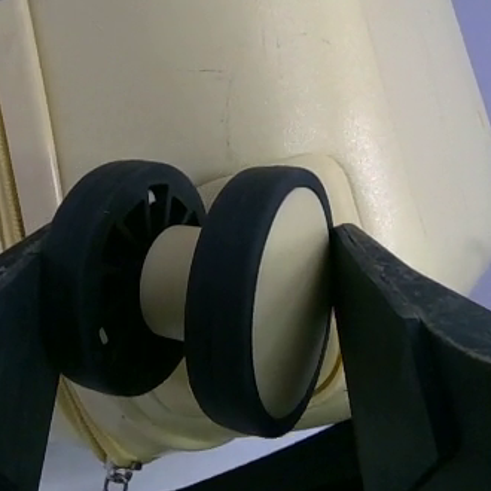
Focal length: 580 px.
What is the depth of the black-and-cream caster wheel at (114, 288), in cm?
12.6
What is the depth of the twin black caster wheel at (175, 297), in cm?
13.0
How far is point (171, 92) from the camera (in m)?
0.178
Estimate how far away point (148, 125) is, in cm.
18.0
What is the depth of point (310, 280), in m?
0.130
